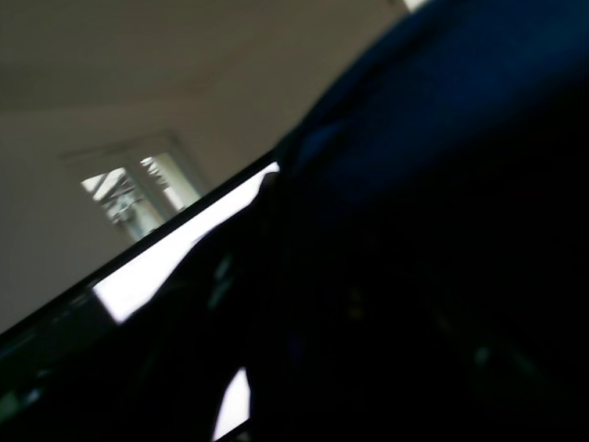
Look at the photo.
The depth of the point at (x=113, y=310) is 63.8 centimeters.
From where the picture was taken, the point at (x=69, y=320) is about 63.5 centimeters away.
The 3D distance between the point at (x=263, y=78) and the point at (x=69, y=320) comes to 127.3 centimeters.
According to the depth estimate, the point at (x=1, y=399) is 64.2 centimeters from the camera.
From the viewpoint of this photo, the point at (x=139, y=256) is 63.5 centimeters away.
